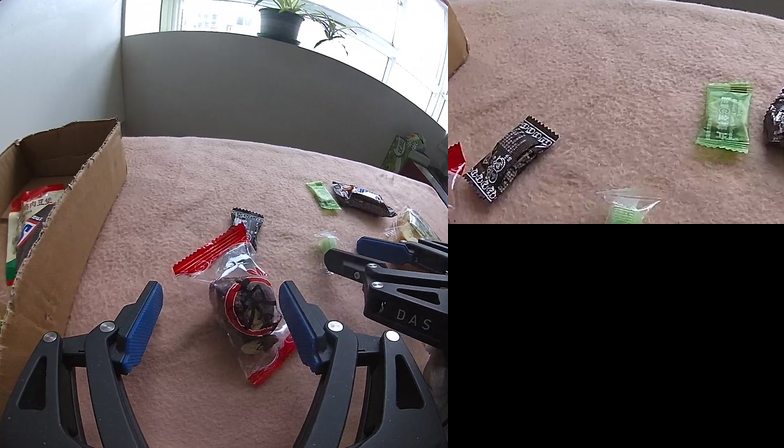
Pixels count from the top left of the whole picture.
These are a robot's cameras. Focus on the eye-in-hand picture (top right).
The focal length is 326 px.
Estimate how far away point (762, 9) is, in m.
0.629
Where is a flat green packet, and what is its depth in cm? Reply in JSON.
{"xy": [726, 118], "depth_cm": 15.7}
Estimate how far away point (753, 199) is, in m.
0.137
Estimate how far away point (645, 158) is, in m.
0.154
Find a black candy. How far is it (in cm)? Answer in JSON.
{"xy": [512, 160], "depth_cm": 15.1}
